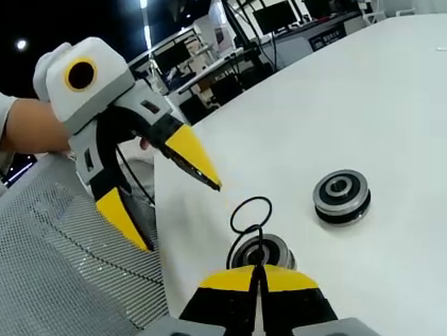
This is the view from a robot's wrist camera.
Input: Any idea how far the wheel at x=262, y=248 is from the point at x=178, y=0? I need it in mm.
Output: About 943 millimetres apart.
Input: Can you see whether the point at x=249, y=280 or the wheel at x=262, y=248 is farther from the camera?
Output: The more distant is the wheel at x=262, y=248.
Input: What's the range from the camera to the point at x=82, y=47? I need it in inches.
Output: It's 5.4 inches away.
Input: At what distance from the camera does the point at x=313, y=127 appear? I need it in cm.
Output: Estimated at 26.8 centimetres.
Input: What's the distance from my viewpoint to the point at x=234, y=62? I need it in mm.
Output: I'd say 724 millimetres.
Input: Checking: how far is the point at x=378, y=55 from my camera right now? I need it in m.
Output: Depth: 0.350 metres.
